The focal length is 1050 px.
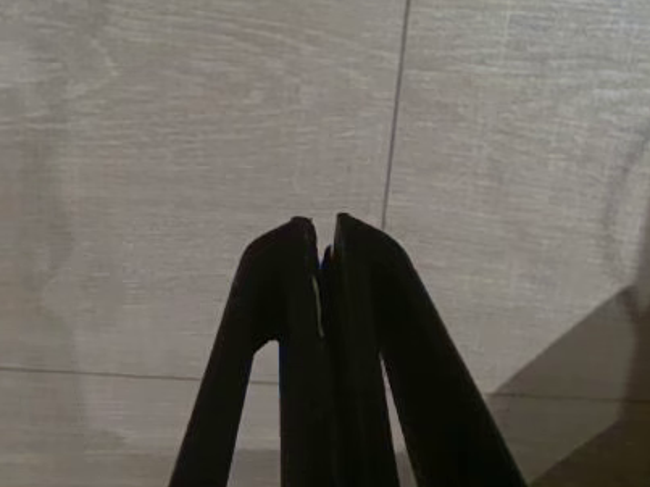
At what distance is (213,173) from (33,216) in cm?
7.9

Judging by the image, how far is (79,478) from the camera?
48.8 cm

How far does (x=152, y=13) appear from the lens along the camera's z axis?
0.41 metres

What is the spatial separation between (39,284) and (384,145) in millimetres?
159

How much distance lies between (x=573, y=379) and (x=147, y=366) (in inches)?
7.52

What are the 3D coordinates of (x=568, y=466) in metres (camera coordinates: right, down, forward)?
(0.113, 0.104, 0.499)

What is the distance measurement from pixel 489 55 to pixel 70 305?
0.20 m

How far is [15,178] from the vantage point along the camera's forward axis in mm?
433

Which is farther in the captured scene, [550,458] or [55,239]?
[550,458]

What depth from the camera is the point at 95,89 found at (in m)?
0.42

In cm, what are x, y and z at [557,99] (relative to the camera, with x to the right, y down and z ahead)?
(9.2, -5.7, 43.5)

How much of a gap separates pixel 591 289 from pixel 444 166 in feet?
0.28

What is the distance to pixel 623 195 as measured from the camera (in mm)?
452

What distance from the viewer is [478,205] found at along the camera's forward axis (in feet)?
1.48

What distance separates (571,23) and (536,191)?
69mm

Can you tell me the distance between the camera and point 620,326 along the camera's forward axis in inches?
18.66

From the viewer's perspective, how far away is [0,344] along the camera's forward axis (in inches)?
18.14

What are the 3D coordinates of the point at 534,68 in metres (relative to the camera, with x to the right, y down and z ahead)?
(0.082, -0.069, 0.430)

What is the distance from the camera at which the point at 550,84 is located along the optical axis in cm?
43.2
